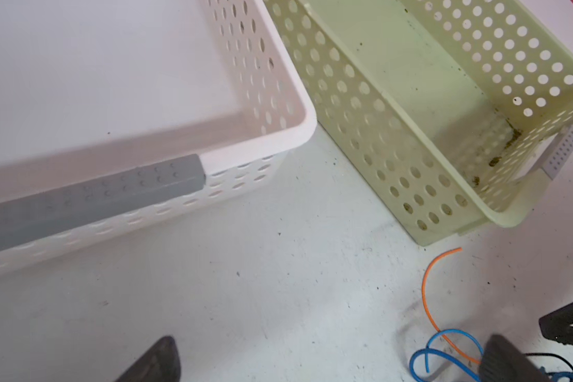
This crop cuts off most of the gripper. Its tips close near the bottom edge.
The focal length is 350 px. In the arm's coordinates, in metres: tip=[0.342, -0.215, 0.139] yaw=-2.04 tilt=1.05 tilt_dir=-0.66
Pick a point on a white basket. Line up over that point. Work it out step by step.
White basket: pixel (250, 155)
Spot straight below the gripper: (254, 377)
Offset right in the image ≈ -0.023 m
Offset up in the image ≈ 0.081 m
Image right, in the arm's axes = (cos(yaw), sin(yaw)) = (cos(-2.04), sin(-2.04)) = (-0.452, -0.892)
Image up, in the arm's axes = (-sin(yaw), cos(yaw)) = (0.892, -0.452)
Move = offset right × image right + offset up × image up = -0.023 × (-0.452, -0.892) + 0.081 × (0.892, -0.452) = (0.083, -0.016) m
Target = tip + move = (0.342, -0.215) + (0.083, -0.016) = (0.425, -0.231) m
Length of the move = √(0.083² + (-0.016)²) = 0.085 m
Lined up before the move (within 0.02 m)? 0.085 ≥ 0.02, so no
